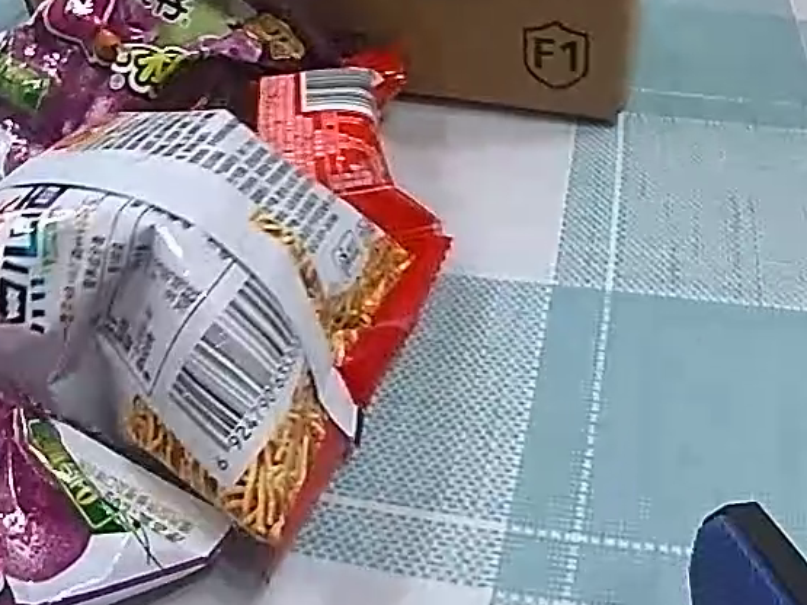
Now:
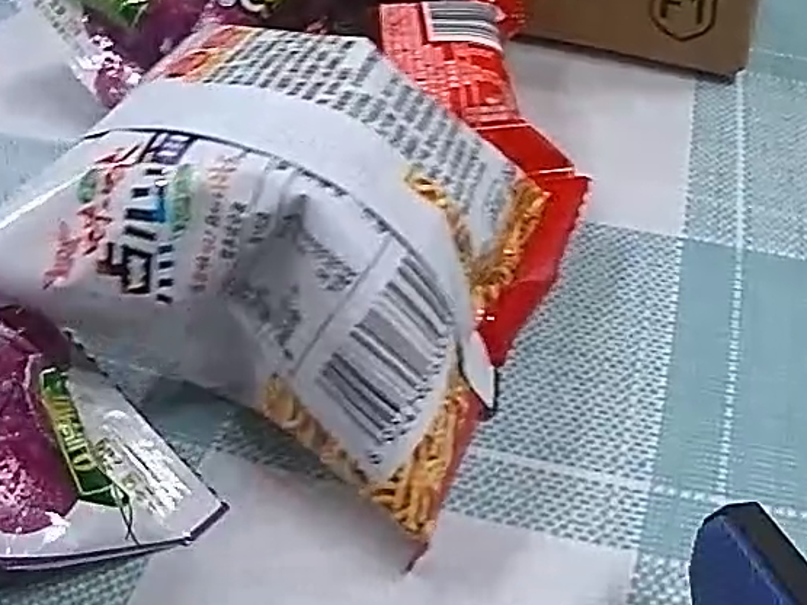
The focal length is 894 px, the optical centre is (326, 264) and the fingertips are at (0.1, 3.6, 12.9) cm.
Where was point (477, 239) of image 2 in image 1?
[326, 278]
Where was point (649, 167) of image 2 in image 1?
[522, 216]
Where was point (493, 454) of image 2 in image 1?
[357, 502]
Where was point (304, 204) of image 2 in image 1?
[153, 234]
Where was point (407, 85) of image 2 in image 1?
[264, 148]
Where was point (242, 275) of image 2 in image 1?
[107, 308]
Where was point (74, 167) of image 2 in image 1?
out of view
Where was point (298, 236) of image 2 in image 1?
[149, 263]
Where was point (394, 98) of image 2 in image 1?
[248, 155]
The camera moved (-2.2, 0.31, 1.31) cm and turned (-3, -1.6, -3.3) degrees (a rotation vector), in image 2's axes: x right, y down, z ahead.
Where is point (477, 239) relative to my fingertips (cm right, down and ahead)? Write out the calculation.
Match in image 1: (326, 278)
Lens distortion: small
With the camera's turn undone = (326, 278) rotated by (3, 1.6, 3.3) degrees = (352, 232)
Shift in x = 352 - 477 = -125 px
Pixels from centre = 352 - 326 = 26 px
Depth = (focal length × move right - pixels from centre × move ahead) / shift = (894 × (-2.2) - 26 × 1.31) / (-125) = (-1966.8 - 34.06) / (-125) = -2000.86 / (-125) = 16.0 cm
Right of the camera = (x - centre x) × depth / focal length = (477 - 326) × 16.0 / 894 = 2.7 cm
Down from the camera = (y - centre y) × depth / focal length = (239 - 264) × 16.0 / 894 = -0.4 cm
From the fingertips = (right, down, depth) - fingertips = (2.7, -0.4, 16.0) - (0.1, 3.6, 12.9) = (2.6, -4.0, 3.1) cm
If I closed now, would that point be between the fingertips? no
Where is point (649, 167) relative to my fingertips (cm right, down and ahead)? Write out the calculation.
Match in image 1: (522, 216)
Lens distortion: too large to triangulate
Depth by eye ≈ 21.2 cm
Right of the camera ≈ 8.0 cm
Down from the camera ≈ -2.4 cm
From the fingertips = (right, down, depth) - fingertips = (8.0, -2.4, 21.2) - (0.1, 3.6, 12.9) = (7.9, -6.0, 8.3) cm
If I closed now, would that point be between the fingertips? no
